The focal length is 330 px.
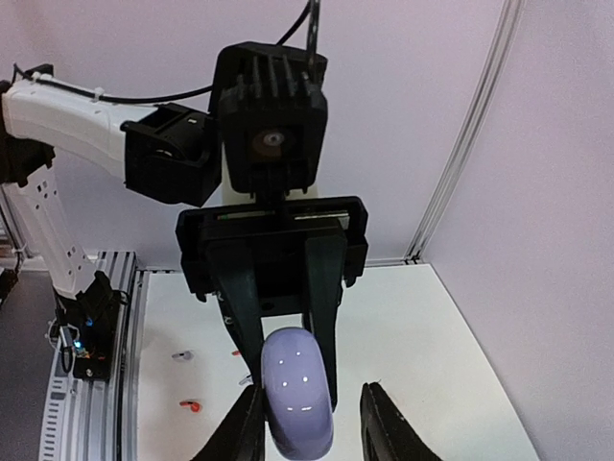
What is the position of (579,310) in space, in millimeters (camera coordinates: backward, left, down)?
(-417, -468, 140)

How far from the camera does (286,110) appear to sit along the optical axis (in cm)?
9.6

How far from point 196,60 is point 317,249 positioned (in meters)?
0.472

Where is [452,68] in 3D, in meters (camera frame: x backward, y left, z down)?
(-0.575, -0.297, -0.331)

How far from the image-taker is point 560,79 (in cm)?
43.0

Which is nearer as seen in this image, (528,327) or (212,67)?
(212,67)

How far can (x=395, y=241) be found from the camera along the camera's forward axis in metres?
0.867

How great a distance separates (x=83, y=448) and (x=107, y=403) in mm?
89

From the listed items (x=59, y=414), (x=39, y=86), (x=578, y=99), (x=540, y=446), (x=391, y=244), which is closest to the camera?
(x=39, y=86)

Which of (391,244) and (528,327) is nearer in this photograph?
(528,327)

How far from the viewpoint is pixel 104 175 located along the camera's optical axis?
21.67 inches

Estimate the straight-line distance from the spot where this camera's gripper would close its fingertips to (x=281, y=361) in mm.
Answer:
15

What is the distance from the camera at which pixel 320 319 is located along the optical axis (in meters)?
0.131

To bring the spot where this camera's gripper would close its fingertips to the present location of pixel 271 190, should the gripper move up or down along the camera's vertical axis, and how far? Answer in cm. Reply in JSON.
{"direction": "up", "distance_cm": 6.8}

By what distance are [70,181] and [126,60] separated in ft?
0.902

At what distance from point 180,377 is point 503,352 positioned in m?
0.637

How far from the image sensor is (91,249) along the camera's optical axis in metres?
0.648

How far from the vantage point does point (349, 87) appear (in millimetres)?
566

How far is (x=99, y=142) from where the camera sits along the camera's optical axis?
0.737 ft

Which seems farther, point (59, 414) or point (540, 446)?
point (540, 446)

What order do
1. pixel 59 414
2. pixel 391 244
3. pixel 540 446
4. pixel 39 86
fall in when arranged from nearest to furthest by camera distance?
pixel 39 86 → pixel 59 414 → pixel 540 446 → pixel 391 244

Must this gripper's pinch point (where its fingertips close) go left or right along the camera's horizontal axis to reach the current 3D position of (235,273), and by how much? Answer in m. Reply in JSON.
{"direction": "left", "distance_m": 0.033}

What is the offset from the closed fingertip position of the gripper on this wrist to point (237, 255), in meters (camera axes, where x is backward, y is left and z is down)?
(-0.050, 0.033, -0.041)

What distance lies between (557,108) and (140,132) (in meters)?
0.643

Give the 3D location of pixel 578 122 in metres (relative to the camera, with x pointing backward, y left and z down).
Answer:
(-0.409, -0.467, -0.184)

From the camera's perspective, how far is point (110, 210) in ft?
1.978

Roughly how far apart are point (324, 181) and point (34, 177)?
21.24 inches
